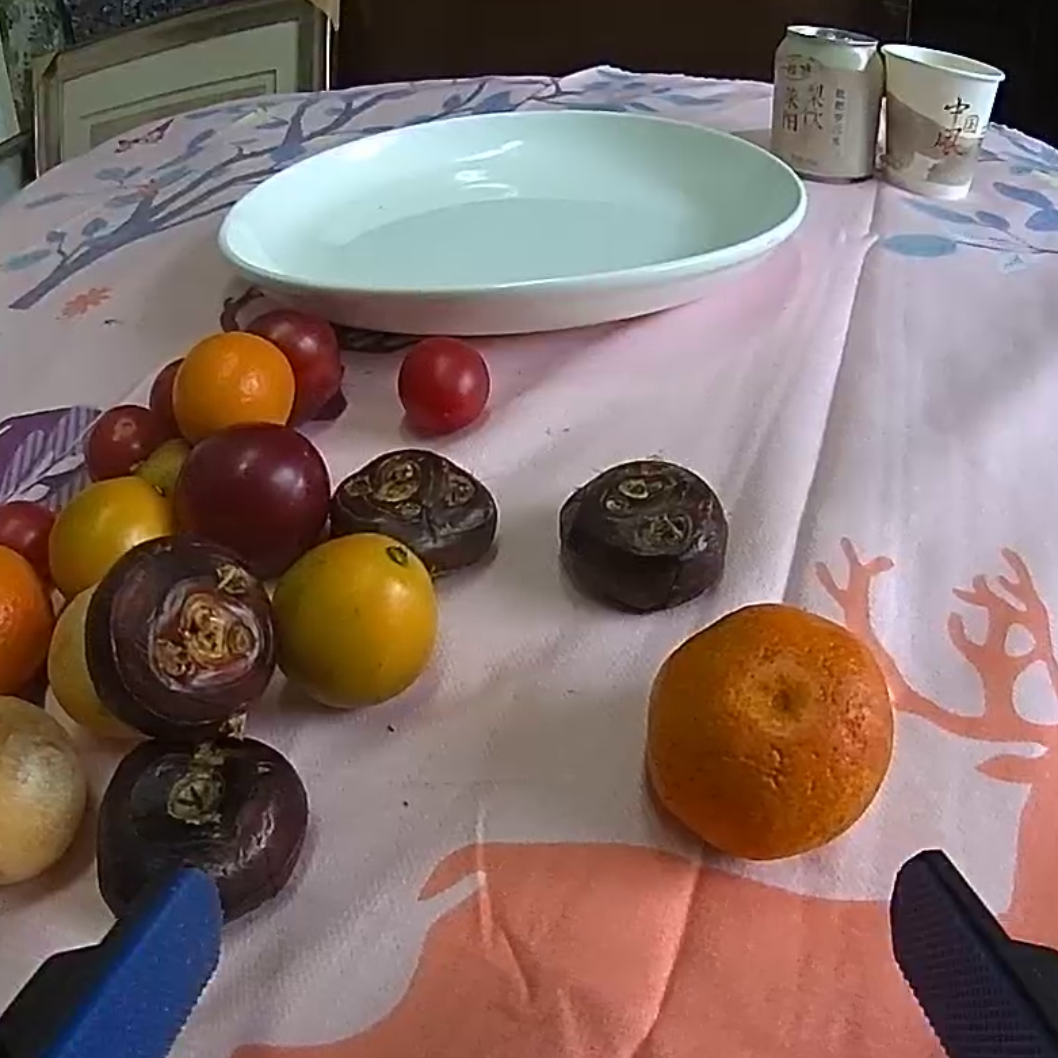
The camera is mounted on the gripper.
Input: Scanning the image like a line of English text, which would you come to first, the orange at pixel (770, 717) or the paper cup at pixel (935, 92)?
Output: The orange.
Input: Is the claim 'the orange at pixel (770, 717) is nearer the camera than the drink can at pixel (829, 75)' true?
Output: Yes.
Input: With two side-by-side cameras at this spot, which would have the smaller pixel offset between views: the drink can at pixel (829, 75) or the orange at pixel (770, 717)?
Output: The drink can.
